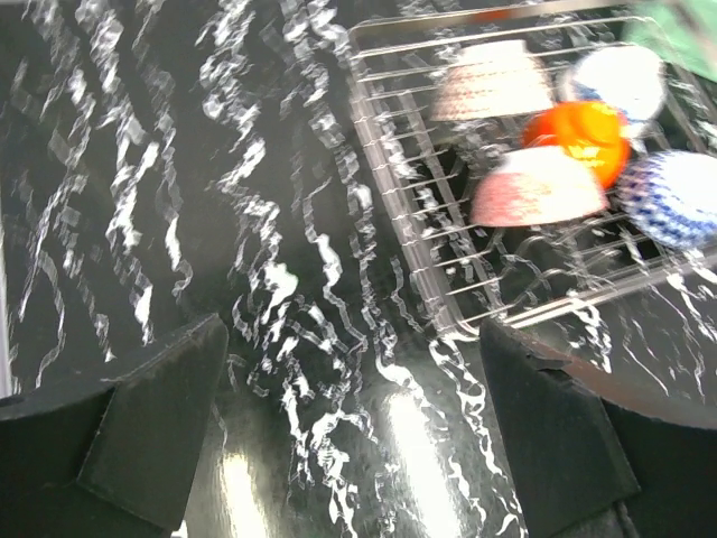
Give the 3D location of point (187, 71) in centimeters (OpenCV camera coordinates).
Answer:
(-19.8, -23.2, 49.7)

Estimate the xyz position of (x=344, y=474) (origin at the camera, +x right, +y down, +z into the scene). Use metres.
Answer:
(-0.013, 0.173, 0.373)

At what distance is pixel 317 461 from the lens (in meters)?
0.373

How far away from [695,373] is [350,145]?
44.2 centimetres

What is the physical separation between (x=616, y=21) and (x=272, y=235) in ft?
1.979

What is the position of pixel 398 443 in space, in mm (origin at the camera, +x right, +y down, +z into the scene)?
(34, 151, 387)

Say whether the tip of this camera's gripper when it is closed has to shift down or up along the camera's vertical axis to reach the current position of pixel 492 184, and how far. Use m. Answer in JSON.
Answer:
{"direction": "up", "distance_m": 0.098}

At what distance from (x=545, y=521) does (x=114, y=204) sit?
0.462m

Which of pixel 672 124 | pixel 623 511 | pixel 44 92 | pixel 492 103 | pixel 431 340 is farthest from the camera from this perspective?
pixel 672 124

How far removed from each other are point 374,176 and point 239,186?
146mm

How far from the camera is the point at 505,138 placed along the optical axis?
52.7 centimetres

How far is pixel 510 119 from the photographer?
1.766ft

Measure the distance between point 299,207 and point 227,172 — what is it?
0.280ft

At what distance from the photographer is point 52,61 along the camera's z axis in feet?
1.563

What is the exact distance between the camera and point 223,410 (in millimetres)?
103

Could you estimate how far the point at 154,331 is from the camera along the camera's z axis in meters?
0.391

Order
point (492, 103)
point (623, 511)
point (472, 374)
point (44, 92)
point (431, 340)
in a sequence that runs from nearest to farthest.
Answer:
point (623, 511)
point (472, 374)
point (492, 103)
point (431, 340)
point (44, 92)

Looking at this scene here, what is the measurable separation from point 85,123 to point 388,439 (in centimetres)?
44.3

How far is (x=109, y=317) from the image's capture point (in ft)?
1.280

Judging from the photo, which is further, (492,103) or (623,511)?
(492,103)

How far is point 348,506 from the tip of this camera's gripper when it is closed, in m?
0.278

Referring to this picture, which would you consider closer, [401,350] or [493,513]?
[493,513]

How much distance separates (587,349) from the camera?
0.445 metres

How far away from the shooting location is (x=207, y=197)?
445mm

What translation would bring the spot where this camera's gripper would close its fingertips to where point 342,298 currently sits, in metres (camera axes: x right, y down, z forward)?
(-0.015, 0.006, 0.278)

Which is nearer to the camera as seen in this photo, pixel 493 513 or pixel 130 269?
pixel 493 513

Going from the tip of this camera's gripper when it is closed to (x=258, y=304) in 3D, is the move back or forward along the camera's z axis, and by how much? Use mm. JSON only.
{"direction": "forward", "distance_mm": 264}
